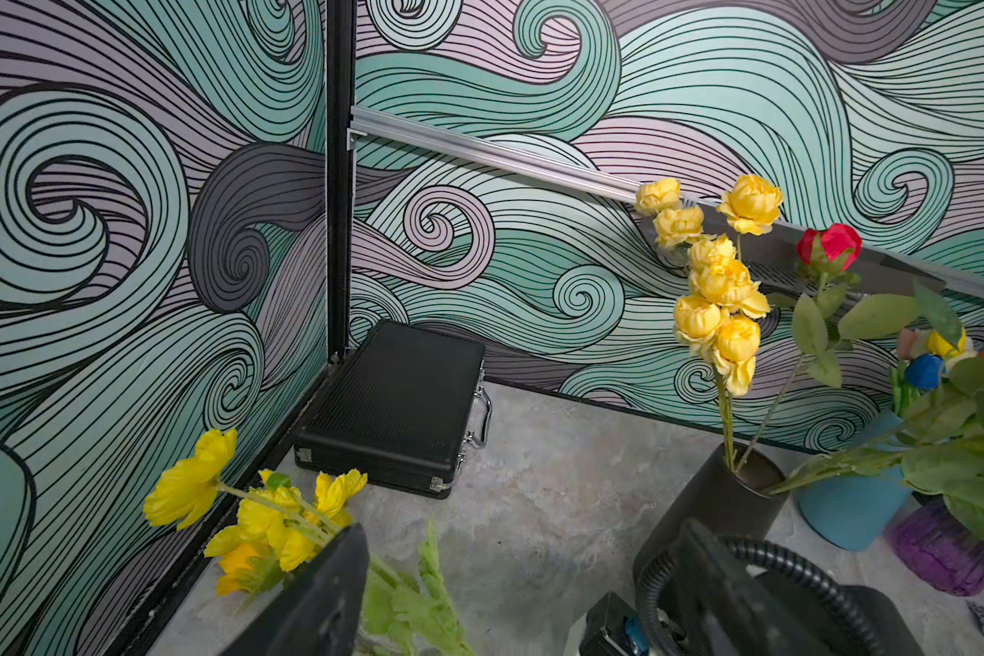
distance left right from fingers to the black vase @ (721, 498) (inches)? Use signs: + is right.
+8.0
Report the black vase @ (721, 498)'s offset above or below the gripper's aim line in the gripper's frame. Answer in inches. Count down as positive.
+9.8
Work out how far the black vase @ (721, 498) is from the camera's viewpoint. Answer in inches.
15.7
